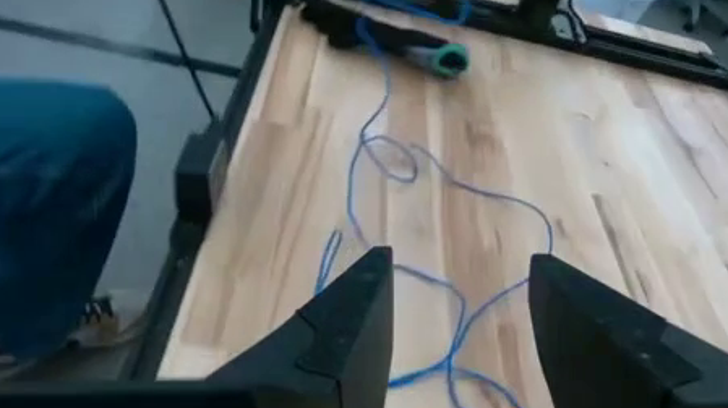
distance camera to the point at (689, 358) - 61 mm
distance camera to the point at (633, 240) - 499 mm
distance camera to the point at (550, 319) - 91 mm
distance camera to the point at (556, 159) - 570 mm
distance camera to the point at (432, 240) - 450 mm
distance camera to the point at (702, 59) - 825 mm
